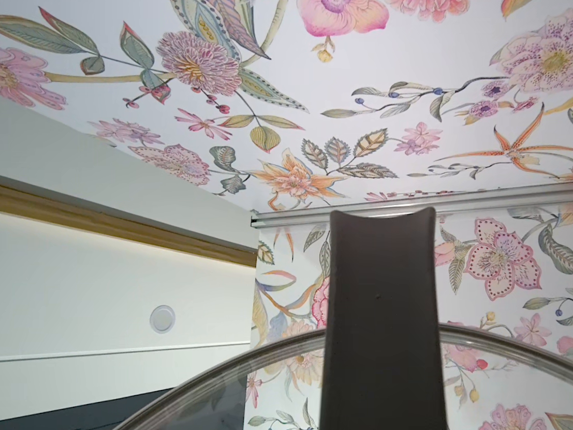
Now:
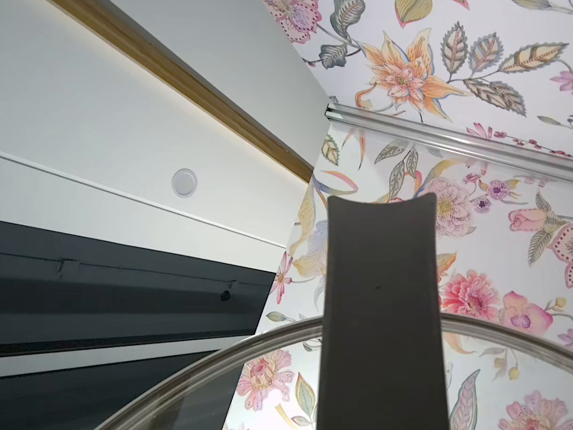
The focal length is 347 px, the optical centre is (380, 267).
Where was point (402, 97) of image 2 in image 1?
[302, 194]
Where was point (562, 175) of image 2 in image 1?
[455, 208]
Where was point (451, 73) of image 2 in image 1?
[325, 169]
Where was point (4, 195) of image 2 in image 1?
out of view
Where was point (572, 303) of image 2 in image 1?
[500, 313]
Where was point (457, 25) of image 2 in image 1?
[305, 140]
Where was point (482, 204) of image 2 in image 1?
hidden
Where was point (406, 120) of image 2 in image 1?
[316, 208]
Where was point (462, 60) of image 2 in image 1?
[325, 159]
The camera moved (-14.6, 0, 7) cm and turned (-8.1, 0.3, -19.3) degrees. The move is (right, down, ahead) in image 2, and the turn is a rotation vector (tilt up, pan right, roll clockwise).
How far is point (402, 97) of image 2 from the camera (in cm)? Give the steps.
In image 1: (302, 194)
Lens distortion: small, but non-square pixels can throw off triangulation
Depth ≈ 69.2 cm
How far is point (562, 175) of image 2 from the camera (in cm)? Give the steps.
In image 1: (455, 208)
Lens distortion: small, but non-square pixels can throw off triangulation
Depth ≈ 67.1 cm
